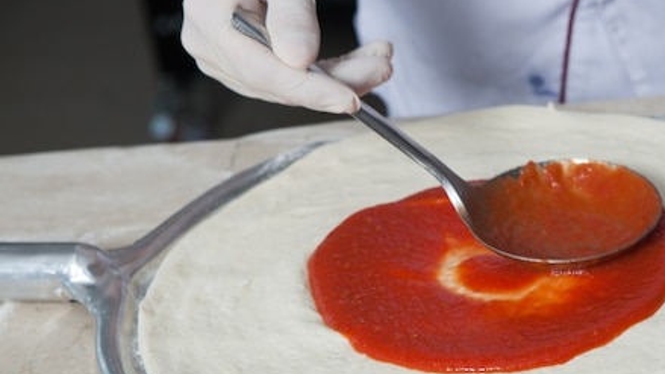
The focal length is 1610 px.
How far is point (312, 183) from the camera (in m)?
0.851
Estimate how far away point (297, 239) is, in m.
0.806
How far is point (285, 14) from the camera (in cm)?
78.7
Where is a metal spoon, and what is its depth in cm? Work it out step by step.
Pixel: (520, 199)
Opposite edges: (232, 23), (629, 247)
Apparent size = √((629 - 232)² + (247 - 23)²) = 456 px
Physical size ≈ 22.0 cm
Distance from the camera = focal length × physical size / apparent size = 1610 × 22.0 / 456 = 77.7 cm
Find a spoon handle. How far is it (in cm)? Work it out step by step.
Pixel: (385, 129)
Opposite edges: (234, 14), (470, 199)
Apparent size = √((470 - 234)² + (199 - 14)²) = 300 px
Physical size ≈ 14.4 cm
Distance from the camera = focal length × physical size / apparent size = 1610 × 14.4 / 300 = 77.3 cm
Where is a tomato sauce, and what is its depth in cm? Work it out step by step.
Pixel: (477, 291)
Opposite edges: (311, 282), (662, 300)
Apparent size = √((662 - 311)² + (300 - 282)²) = 351 px
Physical size ≈ 16.2 cm
Distance from the camera = focal length × physical size / apparent size = 1610 × 16.2 / 351 = 74.3 cm
